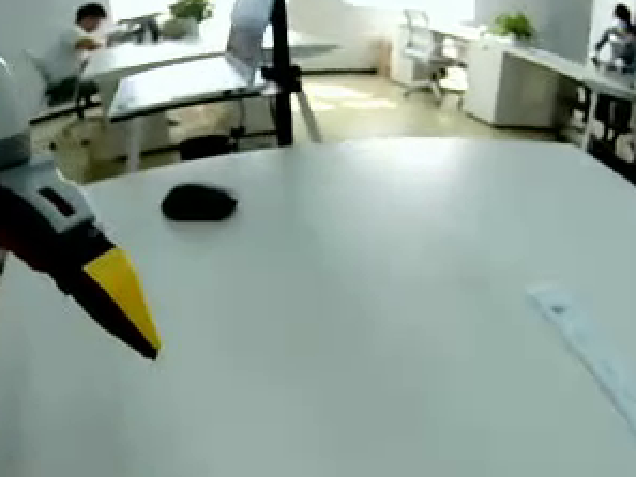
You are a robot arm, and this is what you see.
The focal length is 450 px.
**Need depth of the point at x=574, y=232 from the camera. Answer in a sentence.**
From where the picture was taken, the point at x=574, y=232 is about 620 millimetres away.

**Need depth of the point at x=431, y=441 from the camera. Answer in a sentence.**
From where the picture was taken, the point at x=431, y=441 is about 306 millimetres away.

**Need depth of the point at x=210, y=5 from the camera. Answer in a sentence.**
From where the picture was taken, the point at x=210, y=5 is about 2812 millimetres away.

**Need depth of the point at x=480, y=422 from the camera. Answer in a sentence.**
From where the picture was taken, the point at x=480, y=422 is about 323 millimetres away.

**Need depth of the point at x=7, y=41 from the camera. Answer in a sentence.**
From where the picture was taken, the point at x=7, y=41 is about 3124 millimetres away.

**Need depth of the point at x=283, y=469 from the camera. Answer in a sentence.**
From where the picture was taken, the point at x=283, y=469 is about 278 millimetres away.

